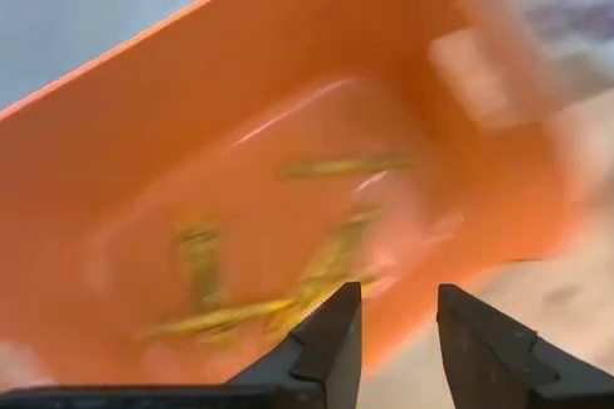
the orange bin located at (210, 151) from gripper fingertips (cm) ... 21.2
